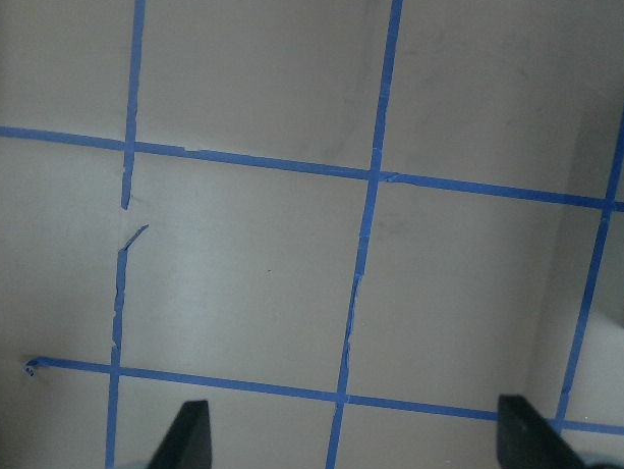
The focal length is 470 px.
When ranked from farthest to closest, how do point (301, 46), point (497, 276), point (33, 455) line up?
1. point (33, 455)
2. point (497, 276)
3. point (301, 46)

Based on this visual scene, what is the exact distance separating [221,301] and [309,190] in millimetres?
150

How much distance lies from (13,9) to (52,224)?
212mm

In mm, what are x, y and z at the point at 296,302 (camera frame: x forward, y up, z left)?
(496, -71, 16)

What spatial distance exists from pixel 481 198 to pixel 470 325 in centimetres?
13.5

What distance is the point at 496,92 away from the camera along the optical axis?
45.6 cm

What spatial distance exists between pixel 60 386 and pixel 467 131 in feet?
1.677

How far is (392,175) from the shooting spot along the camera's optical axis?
47.2 centimetres

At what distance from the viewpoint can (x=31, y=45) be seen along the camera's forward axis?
464mm

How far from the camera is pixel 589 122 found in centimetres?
45.8

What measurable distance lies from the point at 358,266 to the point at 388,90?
7.03 inches

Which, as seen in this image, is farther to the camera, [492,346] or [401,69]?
[492,346]

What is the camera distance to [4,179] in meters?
0.486

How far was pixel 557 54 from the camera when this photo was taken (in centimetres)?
44.9

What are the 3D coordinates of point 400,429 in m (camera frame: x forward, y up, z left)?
(0.515, -0.214, -0.097)

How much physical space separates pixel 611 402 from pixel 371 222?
0.328 meters

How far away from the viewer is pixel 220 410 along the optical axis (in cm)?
51.8

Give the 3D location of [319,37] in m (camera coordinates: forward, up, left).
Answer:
(0.454, 0.190, -0.007)

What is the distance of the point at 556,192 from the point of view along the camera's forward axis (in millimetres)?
469

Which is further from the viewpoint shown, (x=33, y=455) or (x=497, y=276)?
(x=33, y=455)

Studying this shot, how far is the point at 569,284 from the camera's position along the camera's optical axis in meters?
0.484

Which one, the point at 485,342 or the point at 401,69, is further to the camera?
the point at 485,342

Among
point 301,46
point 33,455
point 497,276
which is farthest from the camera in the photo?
point 33,455
